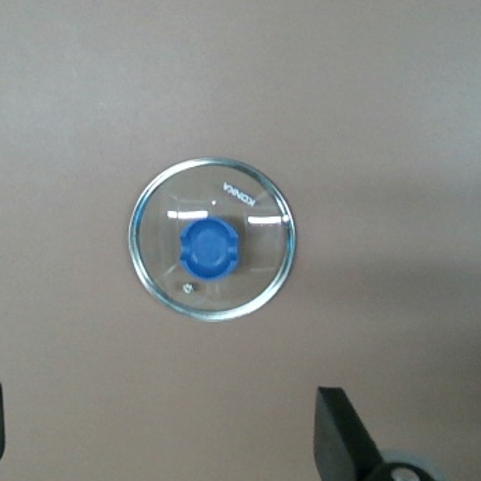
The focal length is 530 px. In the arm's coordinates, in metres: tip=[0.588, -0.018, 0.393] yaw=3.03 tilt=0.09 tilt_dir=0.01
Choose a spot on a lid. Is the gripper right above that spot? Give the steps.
Lid: at (213, 239)
Where the gripper would land: (216, 246)
Gap right in the picture ≈ -0.004 m
Gap up in the picture ≈ 0.007 m
Picture right, in the arm's axes = (cos(yaw), sin(yaw)) = (cos(3.03), sin(3.03)) = (-0.994, 0.111)
Picture up, in the arm's axes = (-sin(yaw), cos(yaw)) = (-0.111, -0.994)
Move = gap right * picture right + gap up * picture up = -0.004 * (-0.994, 0.111) + 0.007 * (-0.111, -0.994) = (0.003, -0.007) m
Goal = tip + move = (0.588, -0.018) + (0.003, -0.007) = (0.591, -0.025) m
Distance to move = sqrt(0.003^2 + (-0.007)^2) = 0.008 m
Lined up (within 0.02 m)? 0.008 < 0.02, so yes
